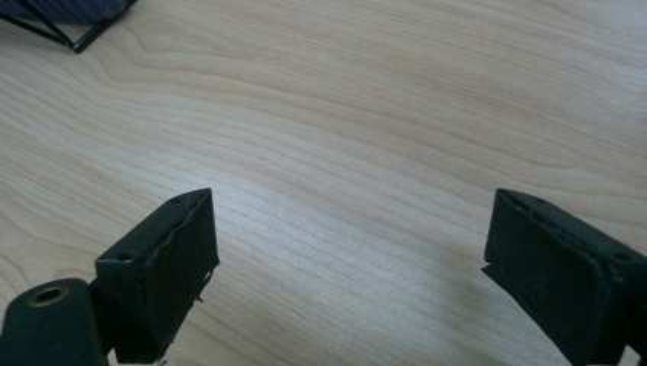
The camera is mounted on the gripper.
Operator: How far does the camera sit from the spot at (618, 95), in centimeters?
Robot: 14.2 centimeters.
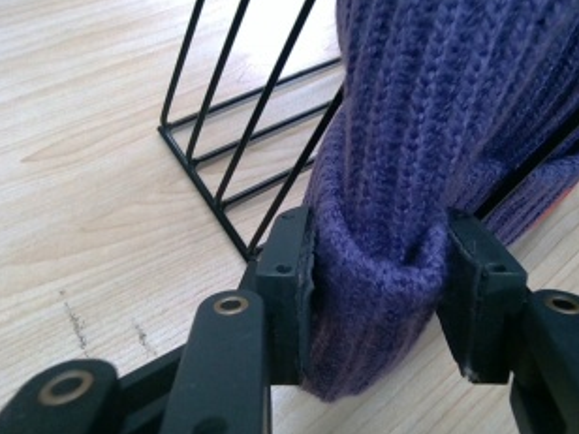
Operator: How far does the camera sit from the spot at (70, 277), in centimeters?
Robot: 19.5 centimeters.
